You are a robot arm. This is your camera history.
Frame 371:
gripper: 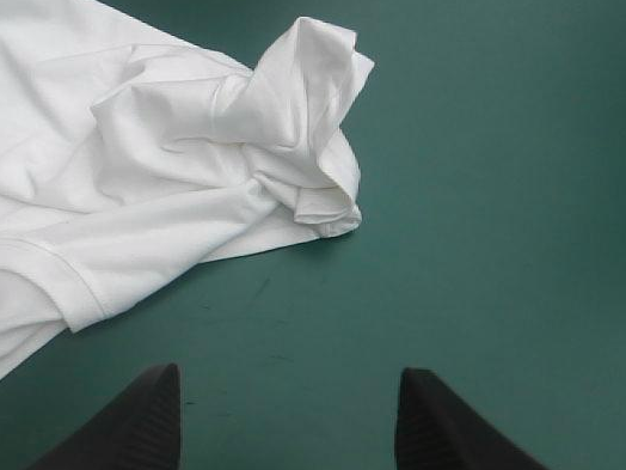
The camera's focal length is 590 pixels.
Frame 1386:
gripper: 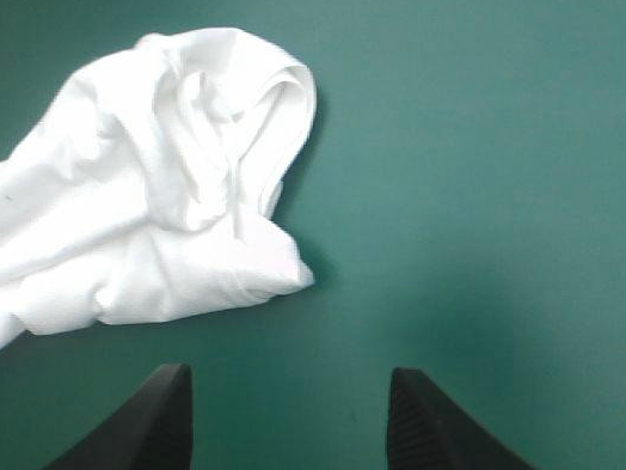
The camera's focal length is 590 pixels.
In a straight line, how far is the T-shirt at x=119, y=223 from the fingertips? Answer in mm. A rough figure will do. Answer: About 212 millimeters from the T-shirt at x=119, y=223.
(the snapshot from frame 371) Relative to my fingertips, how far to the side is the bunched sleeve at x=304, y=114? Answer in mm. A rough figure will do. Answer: 10 millimeters right, approximately.
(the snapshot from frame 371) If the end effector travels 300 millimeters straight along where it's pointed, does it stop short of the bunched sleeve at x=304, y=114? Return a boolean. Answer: false
